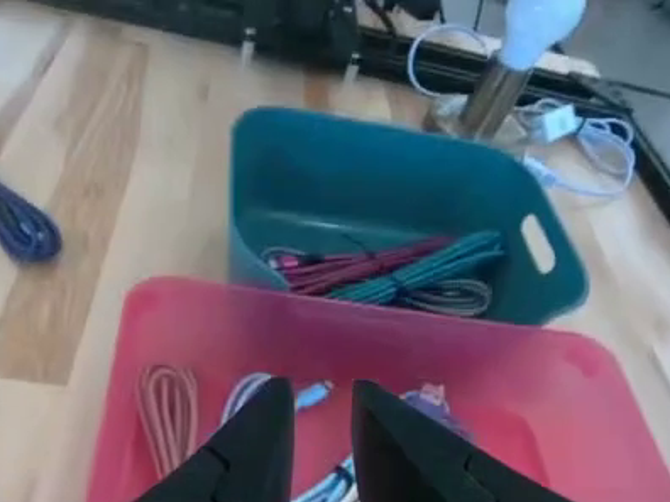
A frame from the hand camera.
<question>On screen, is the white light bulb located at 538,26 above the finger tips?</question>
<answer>yes</answer>
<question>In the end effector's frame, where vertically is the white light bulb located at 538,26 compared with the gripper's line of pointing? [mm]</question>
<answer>up by 110mm</answer>
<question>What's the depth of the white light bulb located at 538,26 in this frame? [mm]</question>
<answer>around 429mm</answer>
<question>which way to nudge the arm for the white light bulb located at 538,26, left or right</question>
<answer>right</answer>
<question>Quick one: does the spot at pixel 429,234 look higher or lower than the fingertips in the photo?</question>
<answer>higher</answer>
